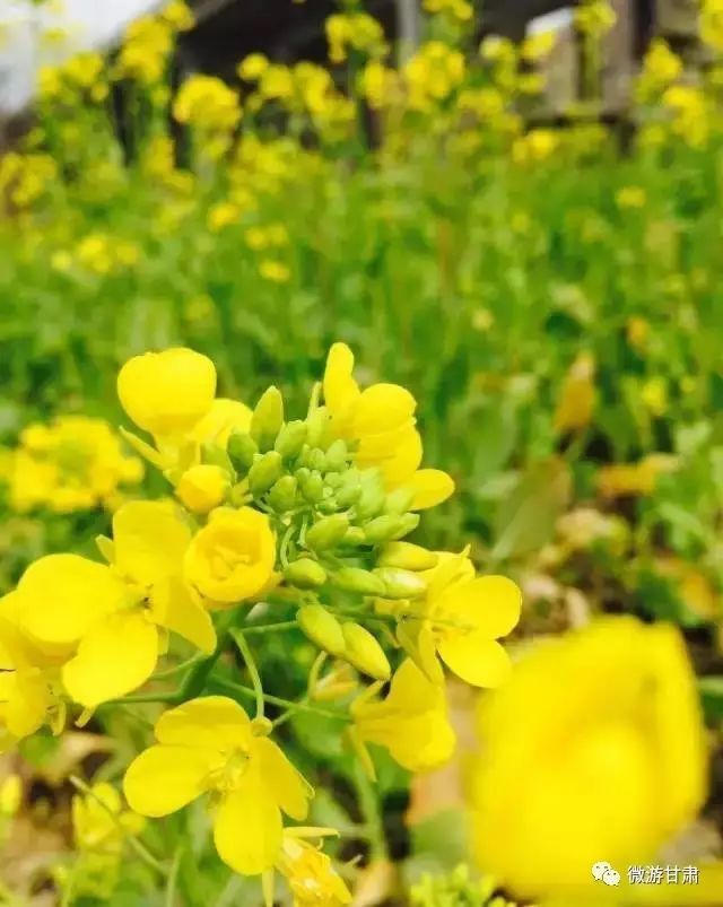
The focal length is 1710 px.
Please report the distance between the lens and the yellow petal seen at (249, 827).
14.1 centimetres
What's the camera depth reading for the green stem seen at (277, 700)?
15.1 centimetres
